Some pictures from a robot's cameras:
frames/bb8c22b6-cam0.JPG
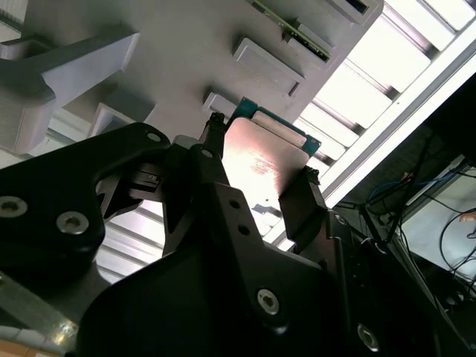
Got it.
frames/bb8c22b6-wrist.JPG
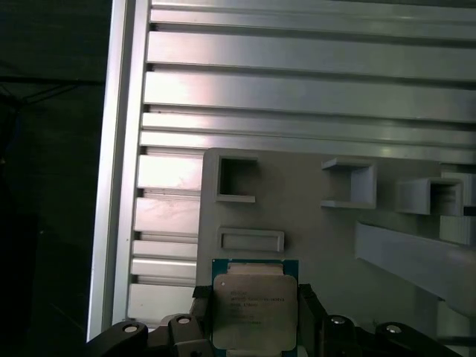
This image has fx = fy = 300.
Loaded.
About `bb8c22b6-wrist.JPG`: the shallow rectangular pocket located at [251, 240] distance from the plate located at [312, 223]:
5.8cm
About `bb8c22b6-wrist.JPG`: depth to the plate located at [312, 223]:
26.5cm
